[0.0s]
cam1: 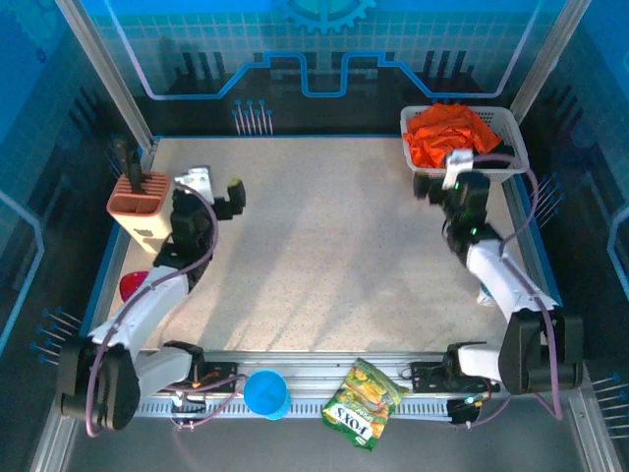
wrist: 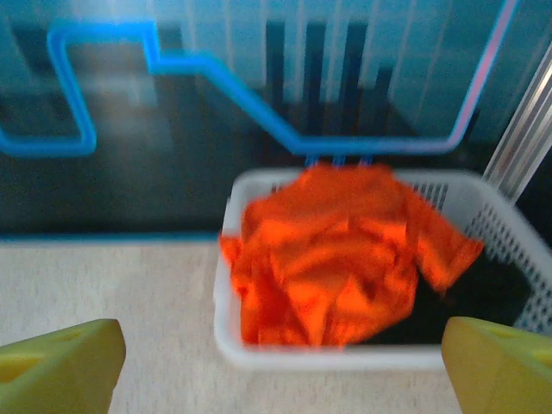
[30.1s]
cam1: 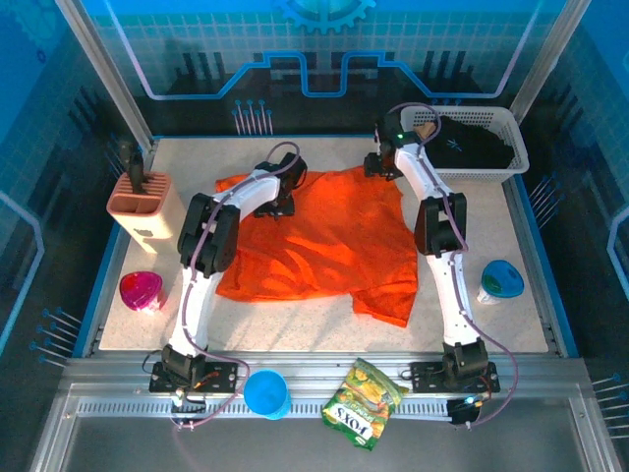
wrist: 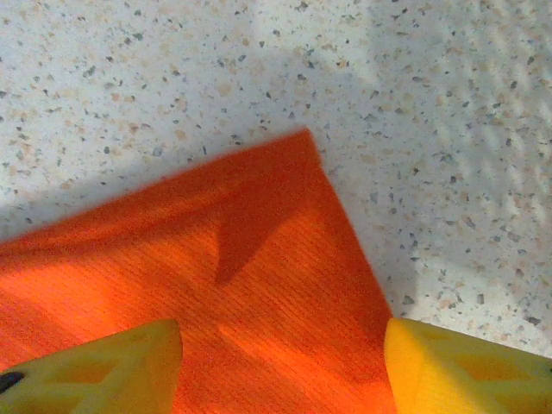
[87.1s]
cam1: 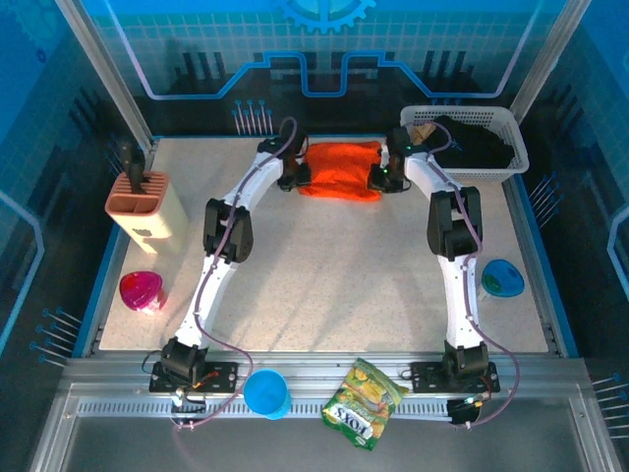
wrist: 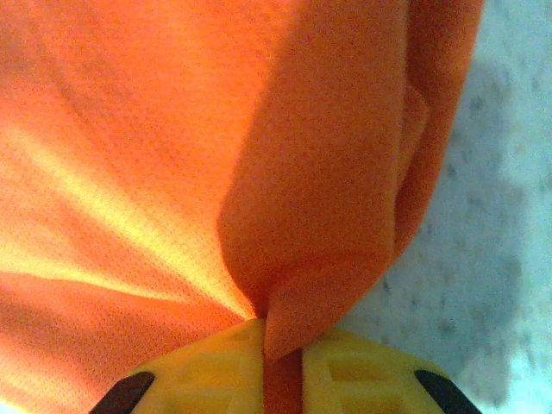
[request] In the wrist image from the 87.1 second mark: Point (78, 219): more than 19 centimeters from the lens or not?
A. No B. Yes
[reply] A
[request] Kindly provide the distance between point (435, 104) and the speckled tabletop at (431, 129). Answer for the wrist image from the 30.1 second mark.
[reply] 0.8 centimeters
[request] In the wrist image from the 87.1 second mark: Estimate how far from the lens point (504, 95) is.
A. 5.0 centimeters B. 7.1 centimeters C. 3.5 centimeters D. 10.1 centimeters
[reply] B
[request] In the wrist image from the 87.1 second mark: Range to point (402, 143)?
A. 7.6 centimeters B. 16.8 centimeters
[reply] A
